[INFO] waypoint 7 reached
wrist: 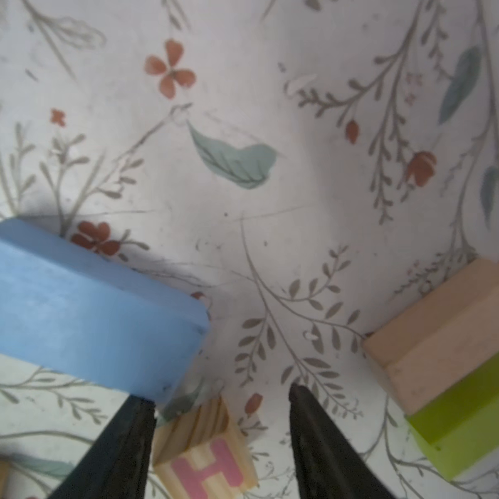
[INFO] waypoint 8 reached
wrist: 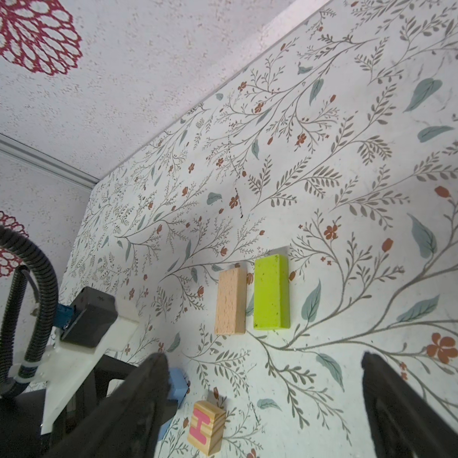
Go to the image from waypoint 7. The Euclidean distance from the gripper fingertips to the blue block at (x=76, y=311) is 5.5 cm.
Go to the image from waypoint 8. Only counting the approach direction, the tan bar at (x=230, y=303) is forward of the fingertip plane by 13.1 cm.
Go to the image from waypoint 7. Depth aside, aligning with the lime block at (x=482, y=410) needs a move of 11.0 cm right and 2.4 cm down.
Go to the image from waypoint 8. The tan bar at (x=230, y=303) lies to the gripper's left.
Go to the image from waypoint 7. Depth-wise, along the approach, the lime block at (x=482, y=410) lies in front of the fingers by 1.2 cm.
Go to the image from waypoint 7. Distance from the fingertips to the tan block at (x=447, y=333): 8.5 cm.
